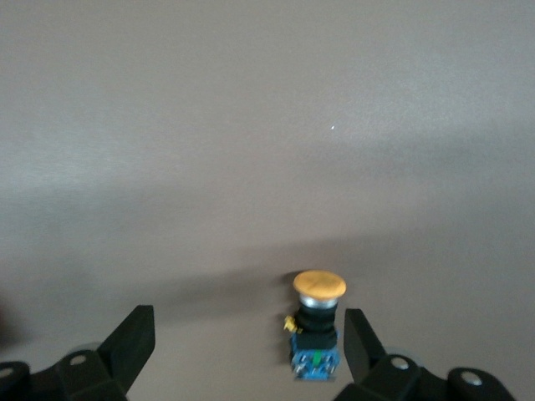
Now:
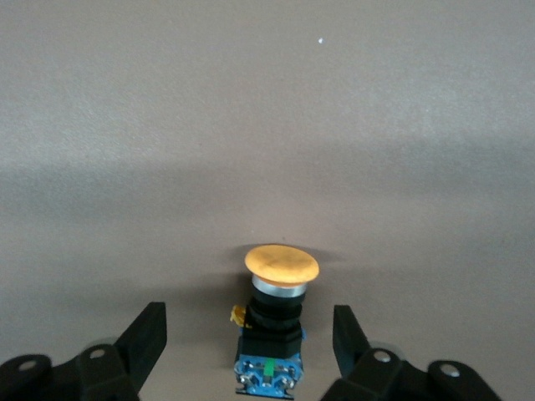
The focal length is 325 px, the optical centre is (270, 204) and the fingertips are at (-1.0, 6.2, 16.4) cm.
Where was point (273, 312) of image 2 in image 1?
[316, 319]
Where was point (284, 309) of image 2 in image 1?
[323, 317]
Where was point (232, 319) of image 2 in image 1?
[286, 327]
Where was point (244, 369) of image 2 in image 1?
[298, 362]
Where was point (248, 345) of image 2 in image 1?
[300, 343]
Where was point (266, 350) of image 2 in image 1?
[313, 346]
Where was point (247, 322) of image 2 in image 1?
[297, 327]
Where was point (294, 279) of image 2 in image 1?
[330, 295]
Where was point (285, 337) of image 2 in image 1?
[325, 336]
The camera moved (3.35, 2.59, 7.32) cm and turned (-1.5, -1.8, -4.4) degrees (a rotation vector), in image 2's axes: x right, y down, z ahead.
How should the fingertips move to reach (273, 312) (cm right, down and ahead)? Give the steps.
In image 1: (316, 319)
Lens distortion: small
Without the rotation = (316, 319) rotated by (1.5, 1.8, 4.4) degrees = (317, 314)
Parallax in x = 317 - 273 = 44 px
Pixels from centre = 317 - 270 = 47 px
Depth = (focal length · move right - pixels from centre · move ahead) / parallax = (325 · 3.35 - 47 · 7.32) / 44 = (1088.75 - 344.04) / 44 = 744.71 / 44 = 16.9 cm
Right of the camera = (x - centre x) · depth / focal length = (273 - 270) · 16.9 / 325 = 0.2 cm
Down from the camera = (y - centre y) · depth / focal length = (312 - 204) · 16.9 / 325 = 5.6 cm
Offset = (right, down, depth) - fingertips = (0.2, 5.6, 16.9) - (-1.0, 6.2, 16.4) = (1.2, -0.6, 0.5) cm
Between the fingers? maybe
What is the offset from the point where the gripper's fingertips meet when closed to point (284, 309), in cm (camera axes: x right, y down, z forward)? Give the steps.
In image 1: (323, 317)
Lens distortion: small
Without the rotation = (323, 317) rotated by (1.5, 1.8, 4.4) degrees = (325, 312)
Parallax in x = 325 - 284 = 41 px
Pixels from centre = 325 - 270 = 55 px
Depth = (focal length · move right - pixels from centre · move ahead) / parallax = (325 · 3.35 - 55 · 7.32) / 41 = (1088.75 - 402.6) / 41 = 686.15 / 41 = 16.7 cm
Right of the camera = (x - centre x) · depth / focal length = (284 - 270) · 16.7 / 325 = 0.7 cm
Down from the camera = (y - centre y) · depth / focal length = (309 - 204) · 16.7 / 325 = 5.4 cm
Offset = (right, down, depth) - fingertips = (0.7, 5.4, 16.7) - (-1.0, 6.2, 16.4) = (1.7, -0.8, 0.3) cm
Between the fingers? yes
